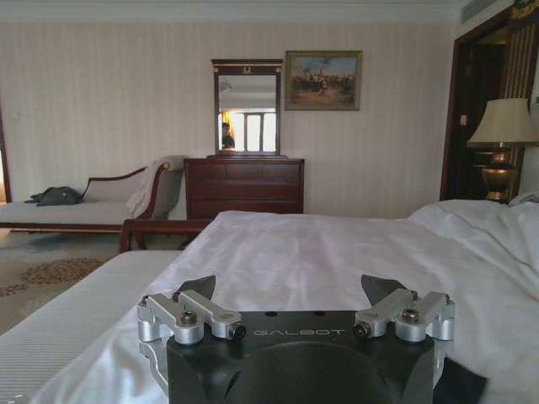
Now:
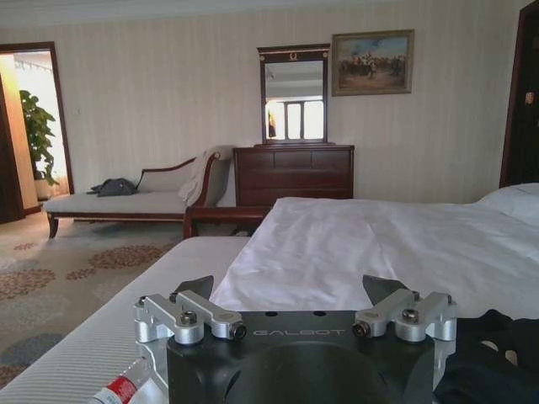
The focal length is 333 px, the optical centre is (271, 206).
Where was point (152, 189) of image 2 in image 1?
[99, 199]
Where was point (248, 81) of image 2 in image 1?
[202, 92]
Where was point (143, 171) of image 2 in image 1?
[90, 179]
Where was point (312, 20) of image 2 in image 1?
[266, 36]
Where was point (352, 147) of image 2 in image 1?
[302, 161]
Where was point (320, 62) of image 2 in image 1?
[273, 77]
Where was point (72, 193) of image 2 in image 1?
[8, 201]
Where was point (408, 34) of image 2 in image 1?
[357, 54]
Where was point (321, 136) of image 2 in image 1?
[274, 149]
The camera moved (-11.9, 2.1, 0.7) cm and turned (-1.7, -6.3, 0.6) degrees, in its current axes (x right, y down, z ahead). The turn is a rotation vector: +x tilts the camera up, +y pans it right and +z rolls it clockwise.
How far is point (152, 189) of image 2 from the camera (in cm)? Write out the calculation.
In image 1: (99, 199)
Lens distortion: small
Without the rotation = (99, 199) rotated by (1.7, 6.3, -0.6) degrees = (143, 191)
Shift in x = 143 - 152 = -9 px, too small to triangulate
Depth ≈ 373.3 cm
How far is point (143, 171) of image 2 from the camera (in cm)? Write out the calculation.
In image 1: (90, 179)
Lens distortion: small
Without the rotation = (90, 179) rotated by (1.7, 6.3, -0.6) degrees = (134, 172)
Shift in x = 134 - 143 = -9 px, too small to triangulate
Depth ≈ 375.1 cm
